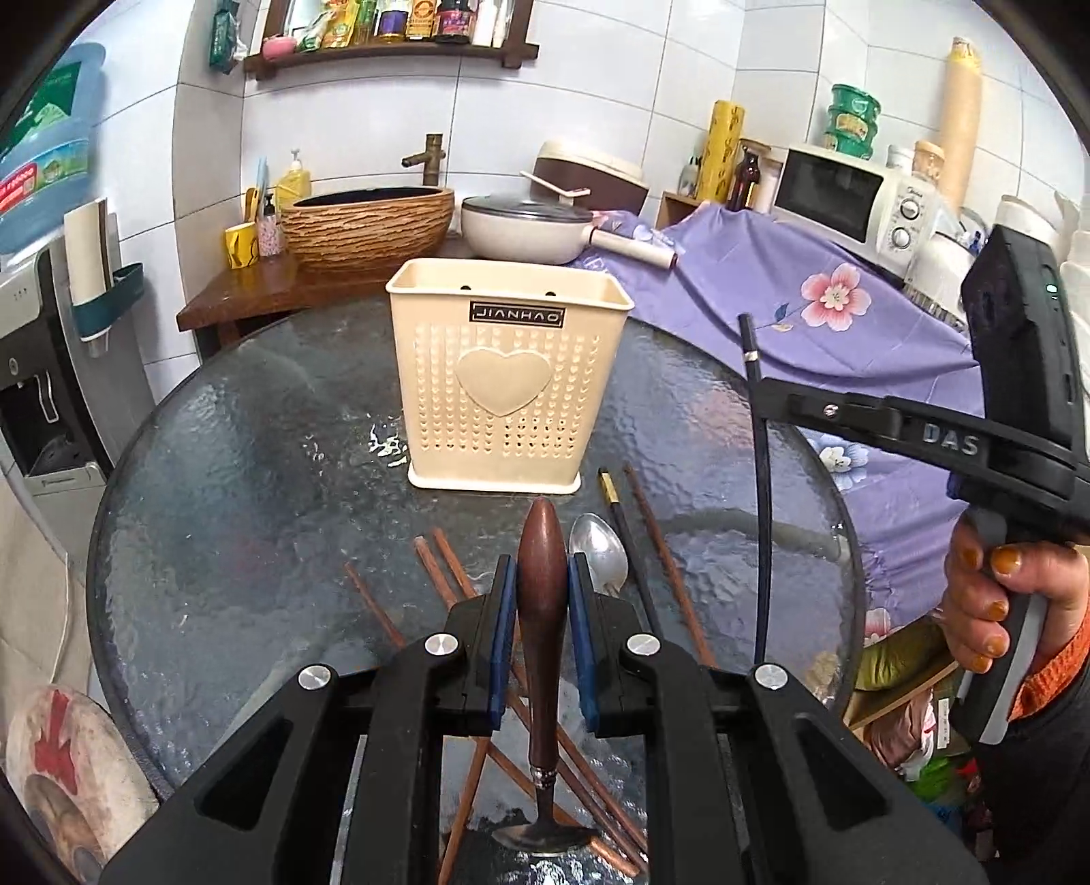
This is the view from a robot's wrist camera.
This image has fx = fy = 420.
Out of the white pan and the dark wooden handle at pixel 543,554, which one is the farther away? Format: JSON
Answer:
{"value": "white pan"}
